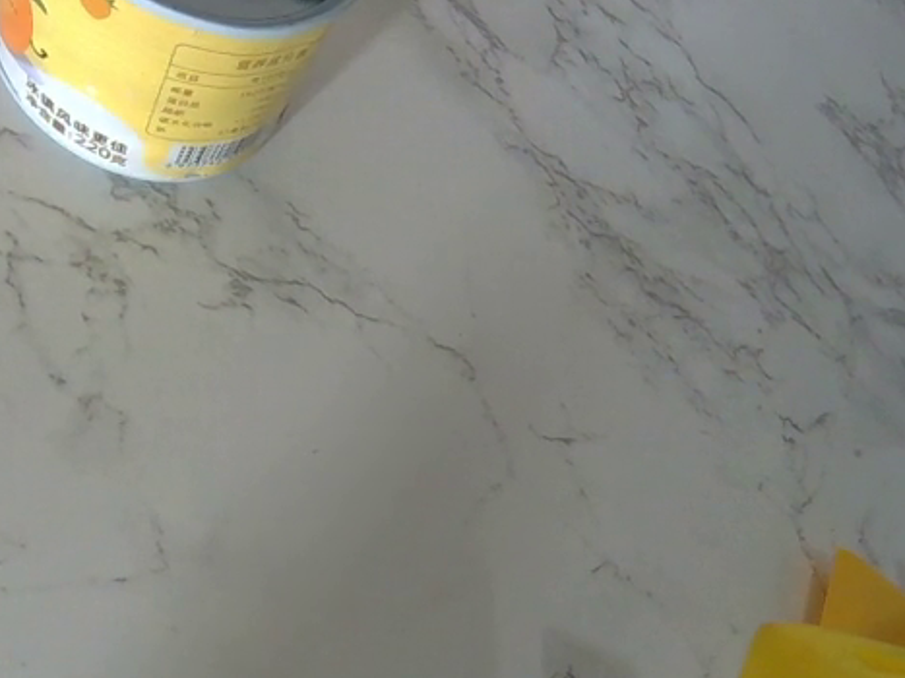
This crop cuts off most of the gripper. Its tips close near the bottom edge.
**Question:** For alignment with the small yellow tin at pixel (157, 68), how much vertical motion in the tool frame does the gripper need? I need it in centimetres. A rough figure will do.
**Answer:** up by 6 centimeters

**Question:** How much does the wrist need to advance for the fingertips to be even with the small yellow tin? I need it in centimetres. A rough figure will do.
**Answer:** 9 centimeters

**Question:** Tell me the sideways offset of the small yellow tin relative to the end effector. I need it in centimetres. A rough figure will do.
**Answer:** left by 4 centimeters

